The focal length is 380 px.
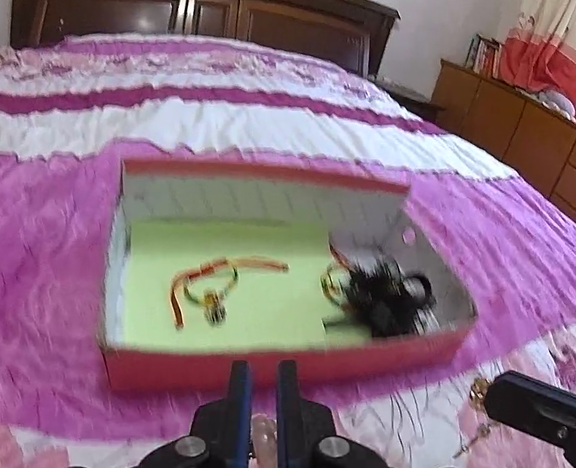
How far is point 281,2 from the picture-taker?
1.709 metres

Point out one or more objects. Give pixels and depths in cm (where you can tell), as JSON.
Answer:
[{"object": "dresser", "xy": [575, 160], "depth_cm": 136.8}, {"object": "headboard", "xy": [201, 22], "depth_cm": 158.8}, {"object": "red-and-yellow cord bracelet", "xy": [216, 283]}, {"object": "red shoebox", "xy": [268, 366]}]

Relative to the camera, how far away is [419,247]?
359mm

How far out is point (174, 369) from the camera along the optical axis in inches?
7.67

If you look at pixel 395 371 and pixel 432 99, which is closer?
pixel 395 371

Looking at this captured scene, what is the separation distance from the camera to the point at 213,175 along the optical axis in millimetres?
309

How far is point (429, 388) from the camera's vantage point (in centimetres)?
26.1

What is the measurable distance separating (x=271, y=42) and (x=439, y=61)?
1.196 metres

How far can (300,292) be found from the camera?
31.9 cm

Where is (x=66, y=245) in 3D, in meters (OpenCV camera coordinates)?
(-0.195, 0.006, 0.293)

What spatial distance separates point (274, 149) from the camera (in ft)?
1.934

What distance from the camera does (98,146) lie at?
0.487m

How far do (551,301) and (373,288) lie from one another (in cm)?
34.4

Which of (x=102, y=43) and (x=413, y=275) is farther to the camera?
(x=102, y=43)

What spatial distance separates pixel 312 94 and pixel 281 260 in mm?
881

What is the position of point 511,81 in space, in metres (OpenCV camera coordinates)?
(1.319, -0.935, 1.824)

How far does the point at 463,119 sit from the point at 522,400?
89.70 inches

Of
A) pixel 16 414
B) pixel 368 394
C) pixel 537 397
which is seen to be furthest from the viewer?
pixel 368 394
